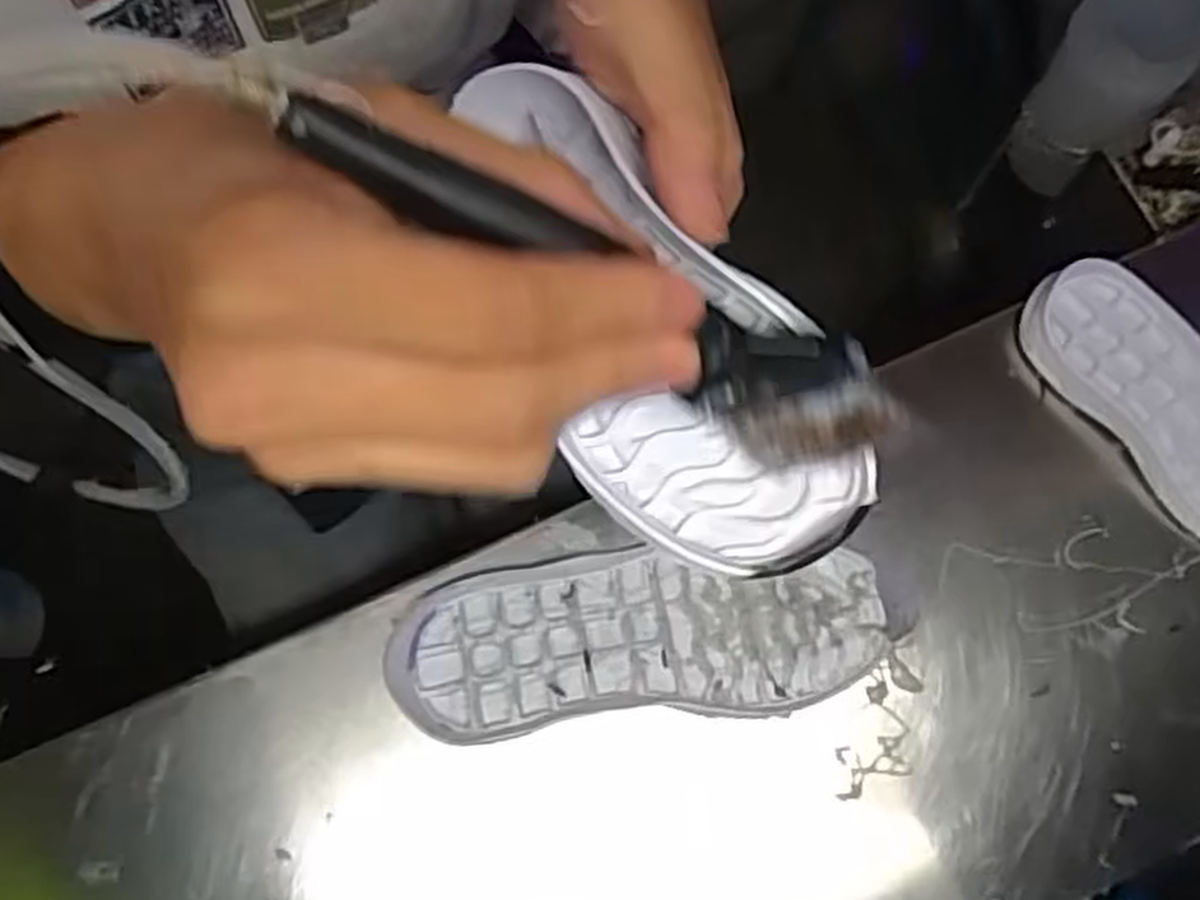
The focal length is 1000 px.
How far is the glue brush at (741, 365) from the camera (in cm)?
21.1
